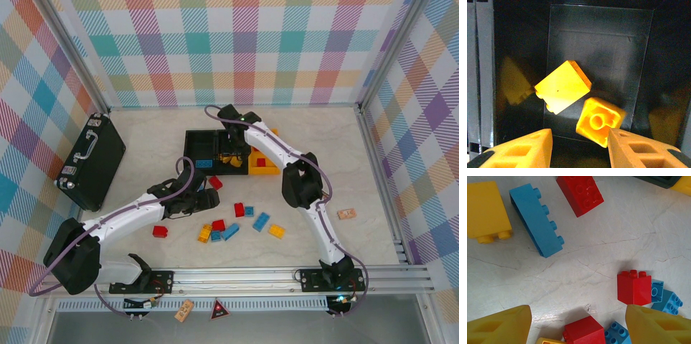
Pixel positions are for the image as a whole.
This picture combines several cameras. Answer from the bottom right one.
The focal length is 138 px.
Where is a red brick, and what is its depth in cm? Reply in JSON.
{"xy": [580, 194], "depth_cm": 14.4}
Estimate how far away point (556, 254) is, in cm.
16.1
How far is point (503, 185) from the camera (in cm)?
13.5
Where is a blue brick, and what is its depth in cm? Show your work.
Position in the image: (536, 220)
Edges: (520, 186), (554, 253)
Apparent size = √((554 − 520)² + (253 − 186)²) = 75 px
Real size ≈ 6.3 cm
Depth = focal length × real size / apparent size = 138 × 6.3 / 75 = 11.6 cm
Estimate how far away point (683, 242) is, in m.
0.250
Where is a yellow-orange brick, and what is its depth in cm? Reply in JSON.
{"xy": [486, 211], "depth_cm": 10.5}
